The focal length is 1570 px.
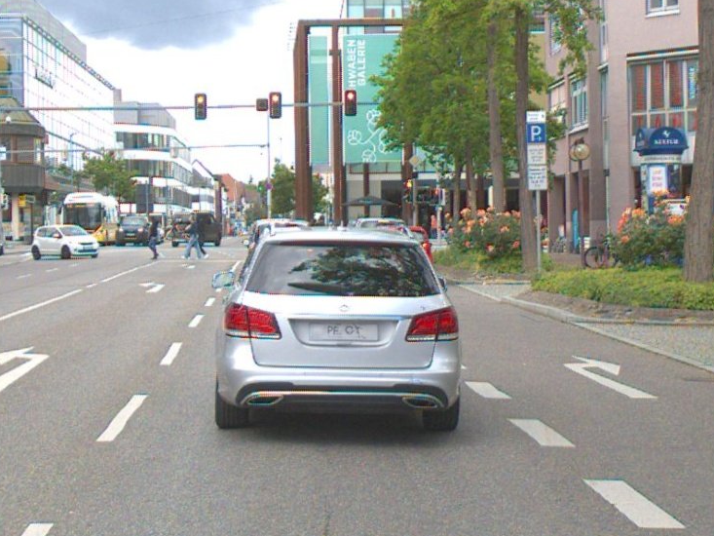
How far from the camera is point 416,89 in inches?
2060

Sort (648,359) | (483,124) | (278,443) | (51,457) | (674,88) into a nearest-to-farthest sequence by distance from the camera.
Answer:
1. (51,457)
2. (278,443)
3. (648,359)
4. (483,124)
5. (674,88)

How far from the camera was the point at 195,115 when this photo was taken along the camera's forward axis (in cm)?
6392

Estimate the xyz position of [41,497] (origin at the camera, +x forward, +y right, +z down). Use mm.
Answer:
(8815, -1771, 1222)

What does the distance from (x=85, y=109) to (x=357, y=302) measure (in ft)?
179

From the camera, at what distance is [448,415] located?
37.3ft

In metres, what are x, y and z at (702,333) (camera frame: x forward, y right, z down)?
(22.56, 4.93, 0.89)

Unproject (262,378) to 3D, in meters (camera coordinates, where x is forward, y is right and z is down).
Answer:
(10.69, -0.64, 0.71)

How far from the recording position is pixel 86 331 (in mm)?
21707

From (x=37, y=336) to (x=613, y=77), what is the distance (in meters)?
42.0

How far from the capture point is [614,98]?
5970cm

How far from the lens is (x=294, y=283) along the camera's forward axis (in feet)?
35.4

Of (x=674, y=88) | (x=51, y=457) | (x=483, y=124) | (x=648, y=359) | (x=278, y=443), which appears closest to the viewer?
(x=51, y=457)

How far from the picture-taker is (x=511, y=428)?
11.9 metres

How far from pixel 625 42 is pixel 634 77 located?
1.34 m

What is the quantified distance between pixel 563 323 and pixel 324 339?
15163 millimetres

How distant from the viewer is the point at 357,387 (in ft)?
35.1

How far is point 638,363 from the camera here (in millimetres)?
18099

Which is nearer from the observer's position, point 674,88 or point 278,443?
point 278,443

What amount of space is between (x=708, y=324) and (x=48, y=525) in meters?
17.6

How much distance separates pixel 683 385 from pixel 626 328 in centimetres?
819

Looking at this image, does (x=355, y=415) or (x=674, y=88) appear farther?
(x=674, y=88)
